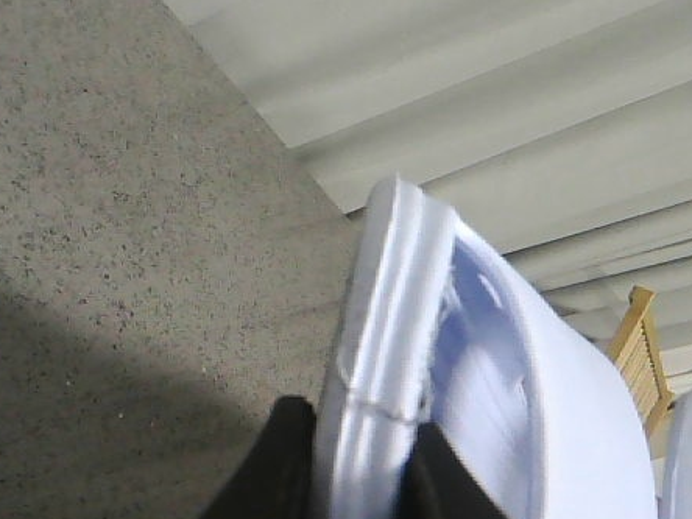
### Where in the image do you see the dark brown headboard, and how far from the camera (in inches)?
not in the image

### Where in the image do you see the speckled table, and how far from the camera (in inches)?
(x=41, y=206), 14 in

